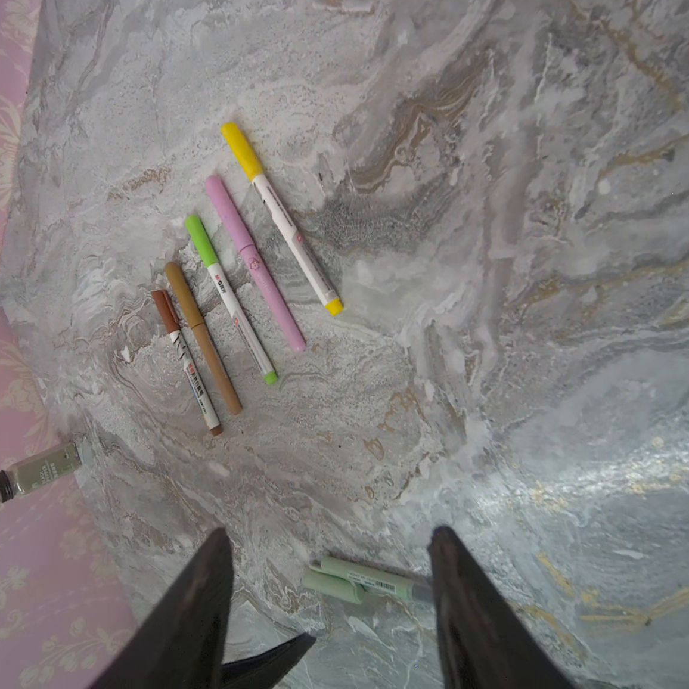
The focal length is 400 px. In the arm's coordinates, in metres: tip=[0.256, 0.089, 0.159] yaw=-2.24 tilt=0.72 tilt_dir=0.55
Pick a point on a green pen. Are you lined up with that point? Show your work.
Green pen: at (372, 583)
Where the gripper would land if lowered straight down: (505, 372)
Offset right in the picture ≈ -0.072 m
Offset up in the picture ≈ -0.162 m
Picture right, in the arm's axes = (cos(yaw), sin(yaw)) = (cos(-2.24), sin(-2.24)) = (-0.620, -0.784)
Picture up, in the arm's axes = (-sin(yaw), cos(yaw)) = (0.784, -0.620)
Move = offset right · picture right + offset up · picture up = -0.072 · (-0.620, -0.784) + (-0.162) · (0.784, -0.620) = (-0.082, 0.157) m
New position = tip + move = (0.256, 0.089) + (-0.082, 0.157) = (0.174, 0.246) m
Length of the move = √((-0.082)² + 0.157²) = 0.177 m
Lined up (within 0.02 m)? 0.177 ≥ 0.02, so no
